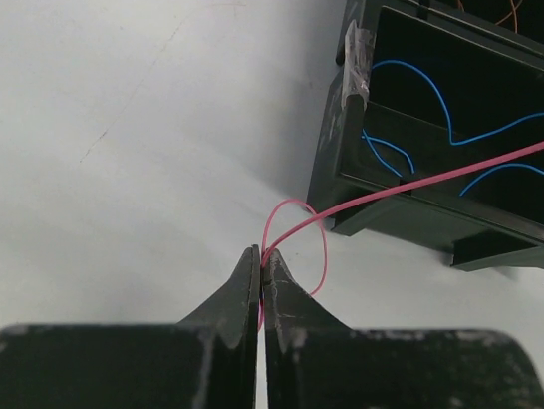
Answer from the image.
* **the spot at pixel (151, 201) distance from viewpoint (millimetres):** 234
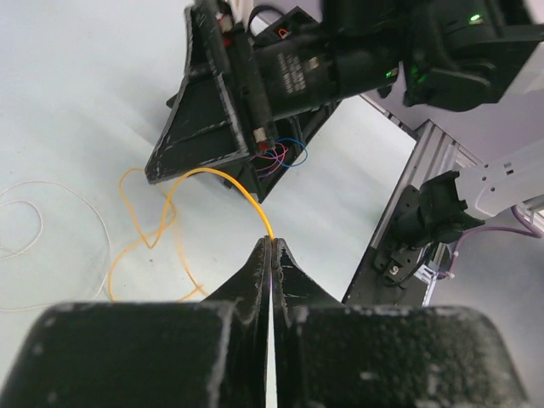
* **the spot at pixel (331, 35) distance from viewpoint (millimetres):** 231
